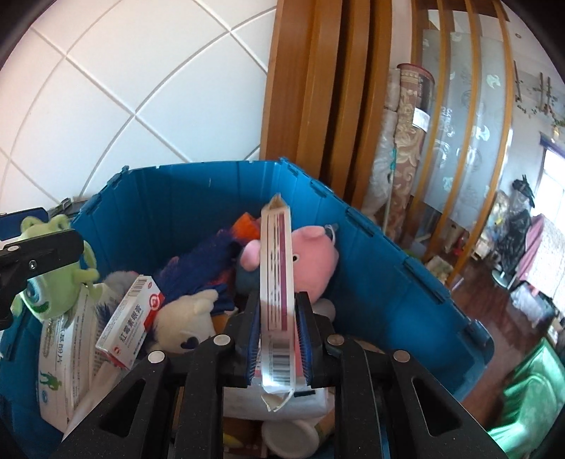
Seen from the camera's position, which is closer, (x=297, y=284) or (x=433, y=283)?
(x=433, y=283)

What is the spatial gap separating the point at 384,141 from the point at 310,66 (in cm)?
48.0

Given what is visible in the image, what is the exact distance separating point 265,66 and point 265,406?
0.86 m

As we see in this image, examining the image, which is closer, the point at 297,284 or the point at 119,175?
the point at 297,284

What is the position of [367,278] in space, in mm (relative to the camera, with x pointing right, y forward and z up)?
(110, 249, -46)

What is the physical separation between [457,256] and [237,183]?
2.96 meters

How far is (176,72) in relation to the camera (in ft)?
1.57

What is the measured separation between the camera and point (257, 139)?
29.02 inches

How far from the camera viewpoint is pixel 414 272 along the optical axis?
188 millimetres

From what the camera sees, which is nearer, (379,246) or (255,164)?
(379,246)

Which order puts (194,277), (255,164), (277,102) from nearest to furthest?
1. (194,277)
2. (255,164)
3. (277,102)

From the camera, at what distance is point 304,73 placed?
0.55 metres

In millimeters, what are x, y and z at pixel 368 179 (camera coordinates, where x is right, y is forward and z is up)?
(395, 872, 270)

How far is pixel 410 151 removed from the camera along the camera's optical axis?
2.736ft

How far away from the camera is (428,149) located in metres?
0.90

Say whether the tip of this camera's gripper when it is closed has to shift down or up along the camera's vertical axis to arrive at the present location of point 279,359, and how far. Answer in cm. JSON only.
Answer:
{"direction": "down", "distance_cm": 2.2}

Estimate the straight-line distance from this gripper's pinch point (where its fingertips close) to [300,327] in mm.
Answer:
36

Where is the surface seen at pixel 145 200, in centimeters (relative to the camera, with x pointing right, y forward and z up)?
(-32.3, 45.3, 9.8)

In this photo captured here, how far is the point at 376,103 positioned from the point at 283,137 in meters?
0.42

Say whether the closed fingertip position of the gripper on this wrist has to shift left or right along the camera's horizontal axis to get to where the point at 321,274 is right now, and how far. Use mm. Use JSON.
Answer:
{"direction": "right", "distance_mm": 50}

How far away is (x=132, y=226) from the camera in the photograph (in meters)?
0.39

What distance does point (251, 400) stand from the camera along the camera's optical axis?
12.3 centimetres

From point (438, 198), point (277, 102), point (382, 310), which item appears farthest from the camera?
point (438, 198)

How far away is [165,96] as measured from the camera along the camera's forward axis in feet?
1.68

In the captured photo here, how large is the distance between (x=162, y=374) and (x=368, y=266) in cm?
24.5

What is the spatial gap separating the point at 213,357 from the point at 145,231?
0.51 meters

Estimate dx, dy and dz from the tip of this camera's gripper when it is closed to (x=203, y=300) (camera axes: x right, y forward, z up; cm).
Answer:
(-5.5, 1.9, -0.7)
